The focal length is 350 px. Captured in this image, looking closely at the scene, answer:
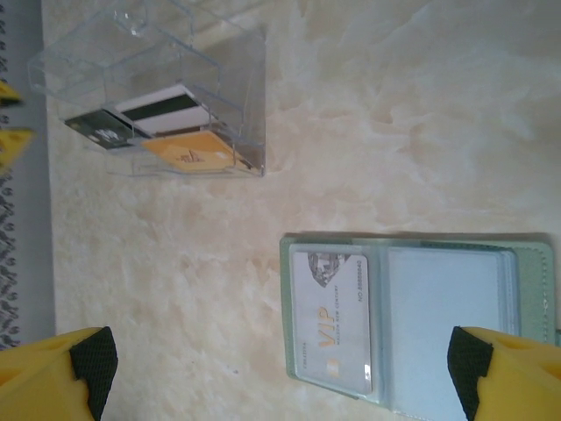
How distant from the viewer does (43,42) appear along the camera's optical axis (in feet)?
1.930

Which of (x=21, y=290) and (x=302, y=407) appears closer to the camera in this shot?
(x=302, y=407)

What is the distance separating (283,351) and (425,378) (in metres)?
0.108

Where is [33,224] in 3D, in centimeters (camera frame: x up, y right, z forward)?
(-1.7, -43.2, 59.7)

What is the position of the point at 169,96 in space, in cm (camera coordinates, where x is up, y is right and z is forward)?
(7.7, -7.2, 22.3)

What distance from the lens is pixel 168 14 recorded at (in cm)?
33.2

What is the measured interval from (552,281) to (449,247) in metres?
0.046

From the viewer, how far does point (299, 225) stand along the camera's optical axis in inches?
9.72

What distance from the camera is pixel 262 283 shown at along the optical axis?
0.893 feet

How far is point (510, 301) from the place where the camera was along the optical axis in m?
0.164

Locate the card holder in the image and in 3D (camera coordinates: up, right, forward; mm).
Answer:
(421, 316), at (-56, 77, 188)

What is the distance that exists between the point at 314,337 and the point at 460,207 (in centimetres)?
12.4

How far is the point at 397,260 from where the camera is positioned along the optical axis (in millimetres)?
195

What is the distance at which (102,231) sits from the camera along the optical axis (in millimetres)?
445

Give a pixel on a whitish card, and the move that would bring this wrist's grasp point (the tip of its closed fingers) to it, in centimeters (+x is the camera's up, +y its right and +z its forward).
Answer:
[333,320], offset (-3.3, 3.3, 12.9)

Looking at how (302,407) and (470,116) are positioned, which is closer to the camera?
(470,116)

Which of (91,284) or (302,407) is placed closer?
(302,407)

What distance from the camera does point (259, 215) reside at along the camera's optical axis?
27.1 centimetres
